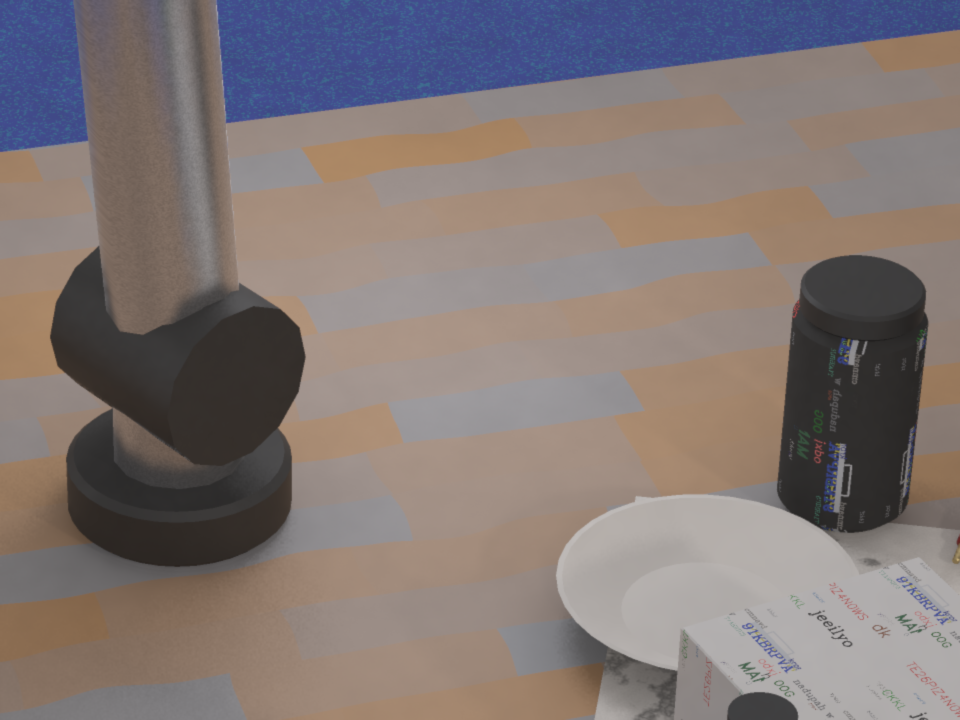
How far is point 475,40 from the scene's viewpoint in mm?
4135

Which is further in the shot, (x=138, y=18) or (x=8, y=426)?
(x=8, y=426)

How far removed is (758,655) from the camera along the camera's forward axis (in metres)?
1.739

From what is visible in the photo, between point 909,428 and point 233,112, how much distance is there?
2.107 metres

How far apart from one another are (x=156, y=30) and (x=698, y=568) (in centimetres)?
41.2

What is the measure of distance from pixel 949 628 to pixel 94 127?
0.483 meters

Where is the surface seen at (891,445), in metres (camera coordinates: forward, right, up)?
(1.945, 0.216, -0.045)

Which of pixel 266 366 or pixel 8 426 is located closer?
pixel 266 366

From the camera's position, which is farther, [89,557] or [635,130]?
[635,130]

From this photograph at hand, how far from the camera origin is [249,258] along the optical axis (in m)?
2.199

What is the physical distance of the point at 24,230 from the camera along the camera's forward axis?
87.32 inches

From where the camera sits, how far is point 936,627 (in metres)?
1.762

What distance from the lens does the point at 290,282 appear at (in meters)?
2.177

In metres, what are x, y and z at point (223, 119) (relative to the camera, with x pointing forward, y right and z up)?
(1.838, -0.127, 0.119)

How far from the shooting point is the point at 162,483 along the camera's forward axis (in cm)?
193.3

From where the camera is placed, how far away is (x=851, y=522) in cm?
196.5

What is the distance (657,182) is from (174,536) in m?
0.500

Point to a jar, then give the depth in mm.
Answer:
(852, 393), 1922 mm
